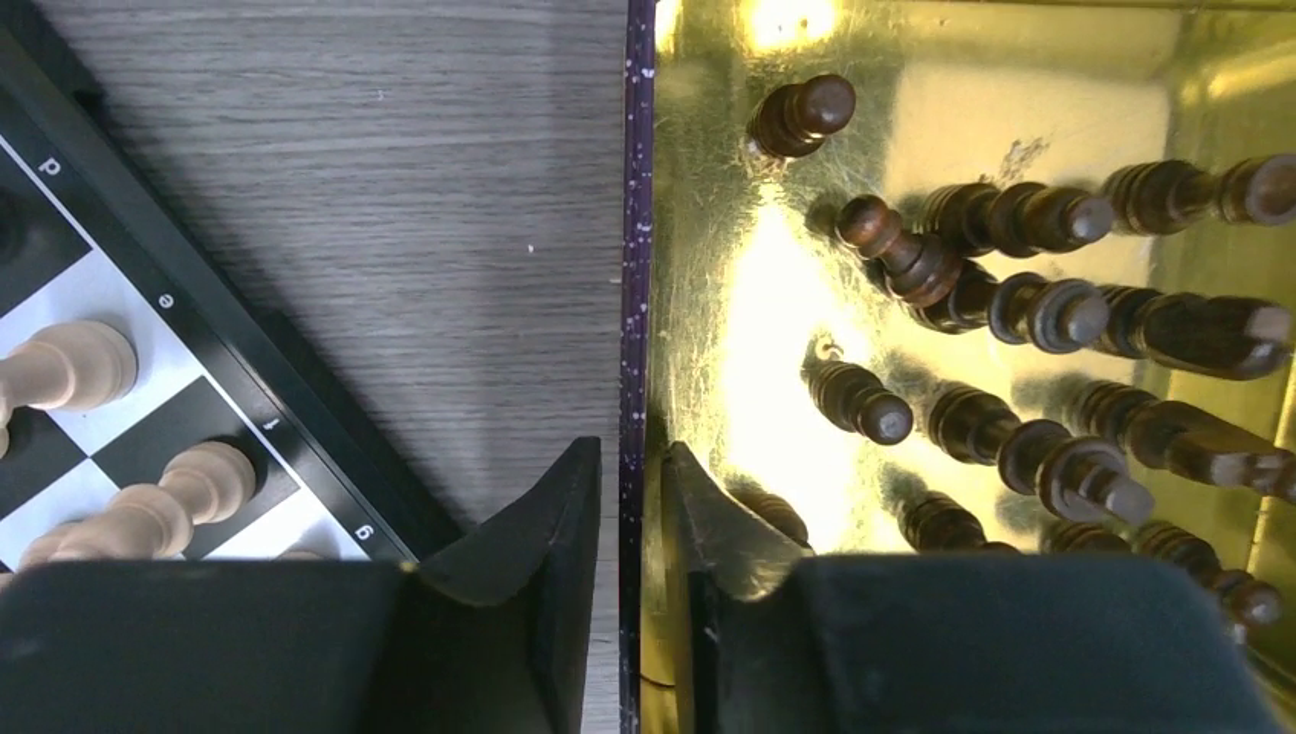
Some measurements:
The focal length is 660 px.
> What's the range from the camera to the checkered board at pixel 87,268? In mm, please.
132 mm.
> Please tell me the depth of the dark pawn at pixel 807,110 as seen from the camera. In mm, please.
119 mm.
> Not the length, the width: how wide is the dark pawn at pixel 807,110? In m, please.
0.013 m.
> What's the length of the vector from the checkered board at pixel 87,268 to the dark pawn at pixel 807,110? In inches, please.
5.7 in.
